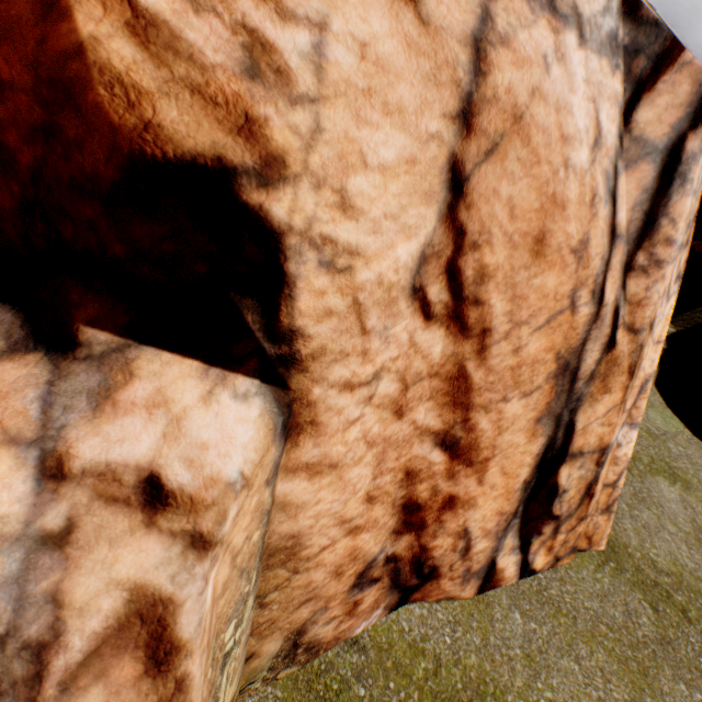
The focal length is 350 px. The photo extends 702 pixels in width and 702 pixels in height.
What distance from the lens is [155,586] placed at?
1.66m

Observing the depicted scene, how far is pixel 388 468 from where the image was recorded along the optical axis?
356cm

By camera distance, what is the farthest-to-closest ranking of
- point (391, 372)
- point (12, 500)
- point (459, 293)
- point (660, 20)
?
1. point (660, 20)
2. point (459, 293)
3. point (391, 372)
4. point (12, 500)

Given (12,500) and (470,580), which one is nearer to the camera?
(12,500)

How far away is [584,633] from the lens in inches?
226

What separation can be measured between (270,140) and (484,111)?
179cm

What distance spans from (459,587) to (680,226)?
19.3ft

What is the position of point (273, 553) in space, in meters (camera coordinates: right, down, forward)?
(-0.68, 1.77, 3.07)

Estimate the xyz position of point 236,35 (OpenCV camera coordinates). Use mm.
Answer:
(-566, -1558, 1734)

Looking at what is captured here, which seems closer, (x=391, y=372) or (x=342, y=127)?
(x=342, y=127)

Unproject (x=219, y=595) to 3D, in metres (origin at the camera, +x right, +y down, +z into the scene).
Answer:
(-0.77, 1.44, 2.06)

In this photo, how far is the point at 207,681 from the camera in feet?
6.49

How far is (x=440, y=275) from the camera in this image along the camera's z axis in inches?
119

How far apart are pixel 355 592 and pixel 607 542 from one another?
6.04m

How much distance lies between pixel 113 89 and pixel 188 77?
0.33 m

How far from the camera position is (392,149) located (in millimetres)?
2330

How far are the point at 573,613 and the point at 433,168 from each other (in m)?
7.35

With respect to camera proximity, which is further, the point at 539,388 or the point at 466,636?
the point at 466,636

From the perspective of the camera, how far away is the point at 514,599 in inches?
225

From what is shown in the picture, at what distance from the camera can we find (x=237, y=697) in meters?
3.64

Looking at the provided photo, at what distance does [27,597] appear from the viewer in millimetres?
1512

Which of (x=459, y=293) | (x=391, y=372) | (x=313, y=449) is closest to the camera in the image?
(x=313, y=449)

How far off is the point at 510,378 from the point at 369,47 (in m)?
3.34
